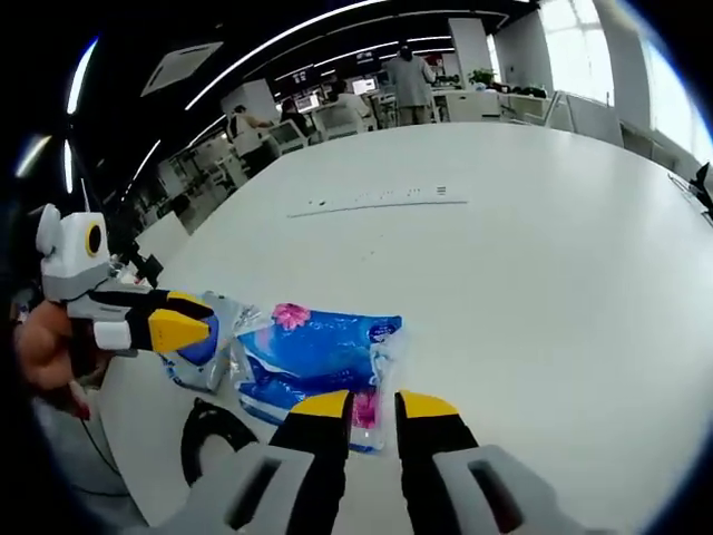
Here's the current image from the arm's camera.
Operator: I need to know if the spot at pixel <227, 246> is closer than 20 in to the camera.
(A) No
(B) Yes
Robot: (B) Yes
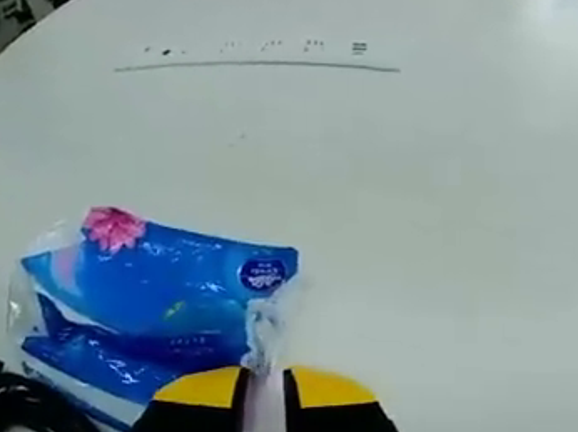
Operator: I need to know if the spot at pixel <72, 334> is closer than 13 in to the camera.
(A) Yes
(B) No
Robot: (A) Yes
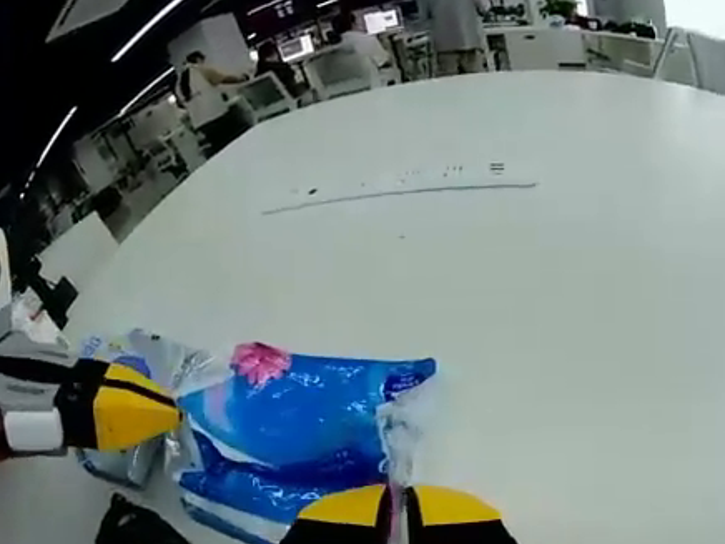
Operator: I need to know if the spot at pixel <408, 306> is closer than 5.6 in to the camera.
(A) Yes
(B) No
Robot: (B) No
